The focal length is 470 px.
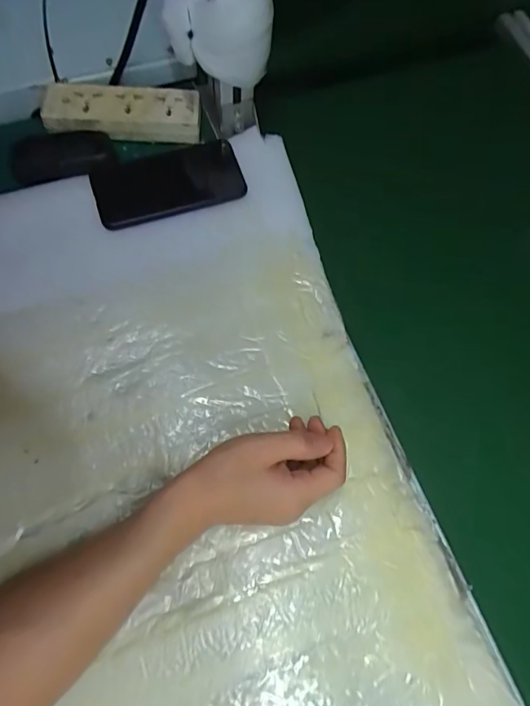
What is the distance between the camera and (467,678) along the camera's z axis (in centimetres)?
37.1

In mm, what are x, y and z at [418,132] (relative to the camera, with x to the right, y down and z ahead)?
(247, -355, 756)

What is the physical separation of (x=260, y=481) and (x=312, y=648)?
0.149 meters

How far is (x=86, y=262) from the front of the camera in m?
0.484

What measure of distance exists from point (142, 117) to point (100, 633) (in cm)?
51.4

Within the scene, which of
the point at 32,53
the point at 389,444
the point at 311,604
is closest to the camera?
the point at 311,604

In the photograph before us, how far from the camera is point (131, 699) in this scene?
357 millimetres

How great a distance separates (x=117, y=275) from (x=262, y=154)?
0.713ft

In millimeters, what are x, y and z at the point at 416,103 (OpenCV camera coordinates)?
(229, -377, 713)

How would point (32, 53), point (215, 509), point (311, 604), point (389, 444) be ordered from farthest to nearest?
point (32, 53)
point (389, 444)
point (311, 604)
point (215, 509)

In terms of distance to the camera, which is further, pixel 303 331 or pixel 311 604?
pixel 303 331

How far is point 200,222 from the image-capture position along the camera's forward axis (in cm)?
50.9

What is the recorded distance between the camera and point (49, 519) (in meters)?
0.402

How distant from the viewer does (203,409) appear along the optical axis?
1.426ft

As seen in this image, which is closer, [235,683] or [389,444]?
[235,683]

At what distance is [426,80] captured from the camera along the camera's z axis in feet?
2.245

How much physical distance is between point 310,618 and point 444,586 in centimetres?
11.7

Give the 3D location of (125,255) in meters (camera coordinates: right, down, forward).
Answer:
(-0.144, -0.101, 0.486)

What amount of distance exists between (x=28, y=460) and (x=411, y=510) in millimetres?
341

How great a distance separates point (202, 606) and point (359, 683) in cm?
13.6

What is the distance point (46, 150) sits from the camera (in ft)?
1.703

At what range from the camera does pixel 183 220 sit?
0.507m
